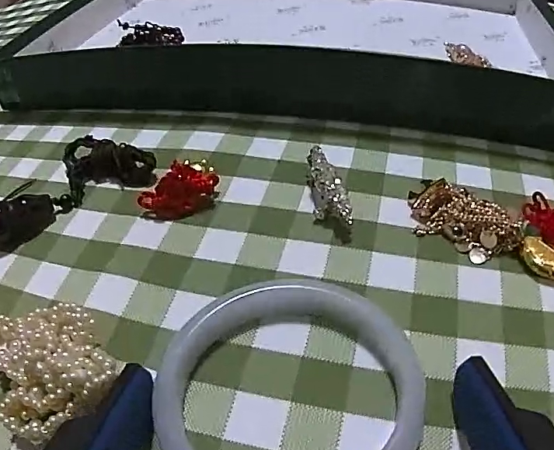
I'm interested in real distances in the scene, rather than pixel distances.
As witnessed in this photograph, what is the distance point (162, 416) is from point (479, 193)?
0.140 metres

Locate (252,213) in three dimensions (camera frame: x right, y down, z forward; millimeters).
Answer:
(-9, -4, 174)

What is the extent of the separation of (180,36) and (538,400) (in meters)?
0.273

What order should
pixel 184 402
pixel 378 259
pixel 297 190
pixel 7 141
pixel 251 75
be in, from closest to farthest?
pixel 184 402 < pixel 378 259 < pixel 297 190 < pixel 251 75 < pixel 7 141

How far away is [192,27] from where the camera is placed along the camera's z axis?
1.048 feet

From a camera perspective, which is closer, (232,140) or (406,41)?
(232,140)

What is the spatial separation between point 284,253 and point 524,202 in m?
0.097

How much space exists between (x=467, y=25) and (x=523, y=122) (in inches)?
6.30

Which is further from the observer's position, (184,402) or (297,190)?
(297,190)

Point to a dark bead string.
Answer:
(151, 34)

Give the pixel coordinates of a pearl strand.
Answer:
(45, 371)

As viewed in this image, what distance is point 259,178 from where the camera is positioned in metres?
0.188

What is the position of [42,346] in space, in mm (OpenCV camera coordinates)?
(-65, 32, 116)

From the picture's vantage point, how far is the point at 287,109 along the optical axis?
0.218 metres

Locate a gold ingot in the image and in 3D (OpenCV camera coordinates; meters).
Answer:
(545,260), at (0.090, 0.011, 0.141)

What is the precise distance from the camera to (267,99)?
216 millimetres

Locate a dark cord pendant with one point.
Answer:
(12, 217)

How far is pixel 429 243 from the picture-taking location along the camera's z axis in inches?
6.19

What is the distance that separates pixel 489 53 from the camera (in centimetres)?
27.0

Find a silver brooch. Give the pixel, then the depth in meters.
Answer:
[330, 184], 0.169 meters

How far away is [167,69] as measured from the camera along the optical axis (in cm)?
21.5

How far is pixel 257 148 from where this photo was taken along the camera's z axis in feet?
0.665

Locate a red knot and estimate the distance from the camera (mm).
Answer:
[180, 186], 170 mm
